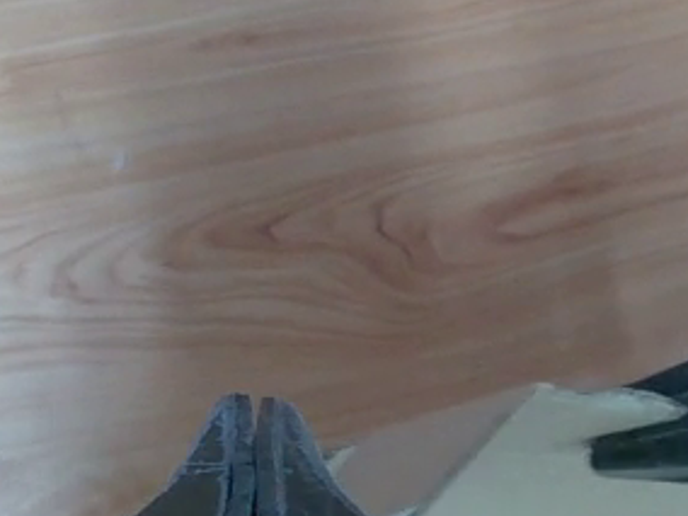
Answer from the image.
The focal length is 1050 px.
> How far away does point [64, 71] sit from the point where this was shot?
~0.355 metres.
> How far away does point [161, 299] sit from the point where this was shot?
~0.360 metres.
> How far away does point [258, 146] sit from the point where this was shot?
~0.369 metres.
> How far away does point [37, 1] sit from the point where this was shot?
~0.354 metres.
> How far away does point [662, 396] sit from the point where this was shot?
~0.193 metres.
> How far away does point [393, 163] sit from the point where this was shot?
~0.380 metres.
